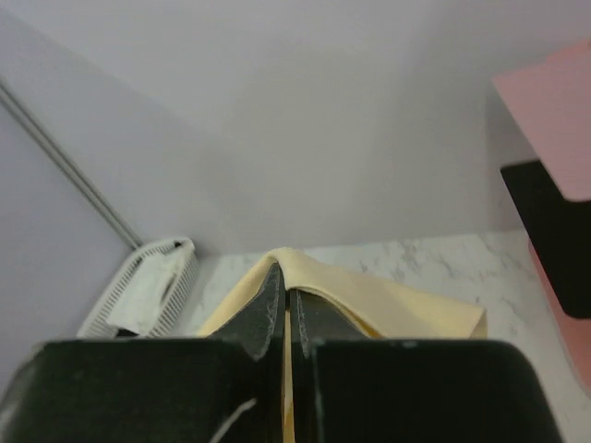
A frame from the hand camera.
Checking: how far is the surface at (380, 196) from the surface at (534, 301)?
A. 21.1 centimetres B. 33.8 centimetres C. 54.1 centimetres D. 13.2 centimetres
B. 33.8 centimetres
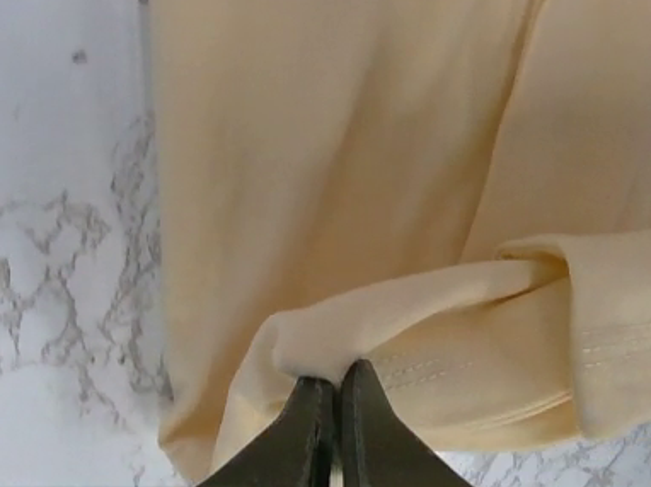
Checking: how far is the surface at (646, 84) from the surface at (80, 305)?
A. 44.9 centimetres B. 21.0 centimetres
B. 21.0 centimetres
